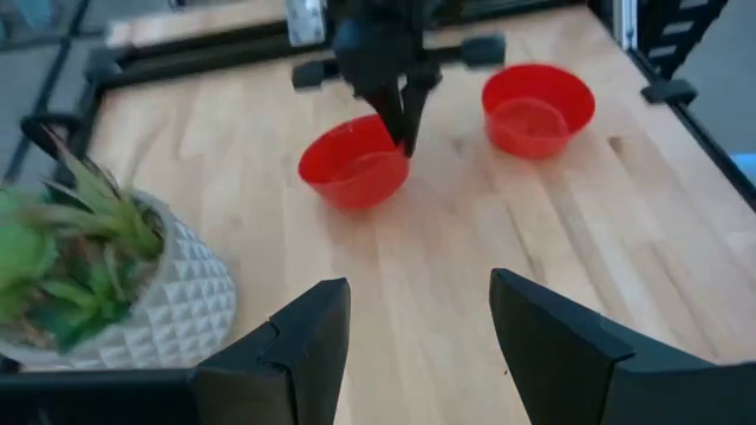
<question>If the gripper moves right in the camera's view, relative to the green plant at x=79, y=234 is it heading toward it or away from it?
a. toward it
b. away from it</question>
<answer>b.</answer>
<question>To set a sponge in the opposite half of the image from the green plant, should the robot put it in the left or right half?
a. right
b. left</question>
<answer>a.</answer>
